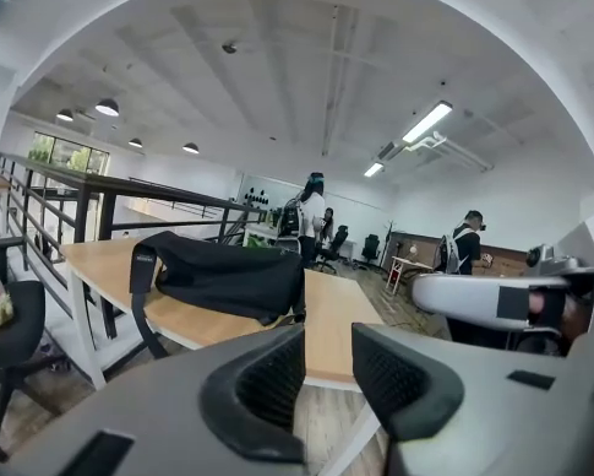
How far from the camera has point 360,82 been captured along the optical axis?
7.729ft

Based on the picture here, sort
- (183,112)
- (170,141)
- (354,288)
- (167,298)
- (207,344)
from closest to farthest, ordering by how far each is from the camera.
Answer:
(207,344), (167,298), (354,288), (183,112), (170,141)

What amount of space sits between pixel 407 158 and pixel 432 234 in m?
2.025

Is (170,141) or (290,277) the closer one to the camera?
(290,277)

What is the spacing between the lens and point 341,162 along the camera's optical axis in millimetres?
5731

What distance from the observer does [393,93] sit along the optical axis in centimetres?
231.1

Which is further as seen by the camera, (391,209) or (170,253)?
(391,209)

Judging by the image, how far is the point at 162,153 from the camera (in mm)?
5341

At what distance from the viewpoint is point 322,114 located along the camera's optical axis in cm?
384.1

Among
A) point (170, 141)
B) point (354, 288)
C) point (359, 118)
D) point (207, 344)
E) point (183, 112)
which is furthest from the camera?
point (170, 141)

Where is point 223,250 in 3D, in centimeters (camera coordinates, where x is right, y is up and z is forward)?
(-20.4, -3.6, 50.6)

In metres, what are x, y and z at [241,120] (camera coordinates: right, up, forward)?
(-1.825, 3.653, 5.234)

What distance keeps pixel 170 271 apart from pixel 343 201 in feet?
18.705

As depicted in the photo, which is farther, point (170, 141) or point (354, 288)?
point (170, 141)

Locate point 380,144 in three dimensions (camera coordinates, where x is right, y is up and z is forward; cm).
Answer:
(206.1, 241.2, 407.4)

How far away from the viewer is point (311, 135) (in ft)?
16.640

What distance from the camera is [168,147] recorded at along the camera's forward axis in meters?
5.428

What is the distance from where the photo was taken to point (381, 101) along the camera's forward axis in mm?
2614

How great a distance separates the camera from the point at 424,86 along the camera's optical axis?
1.780 metres

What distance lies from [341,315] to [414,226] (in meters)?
4.579

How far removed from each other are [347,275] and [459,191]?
3120mm

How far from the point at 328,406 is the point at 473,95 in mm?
3644

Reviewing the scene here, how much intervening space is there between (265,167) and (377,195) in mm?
3860
